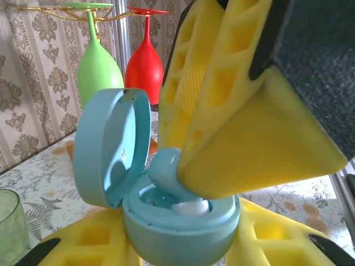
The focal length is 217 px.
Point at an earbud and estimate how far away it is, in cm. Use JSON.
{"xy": [164, 169], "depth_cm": 6.5}
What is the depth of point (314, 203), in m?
0.44
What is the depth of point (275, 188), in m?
0.47
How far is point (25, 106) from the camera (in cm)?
52.3
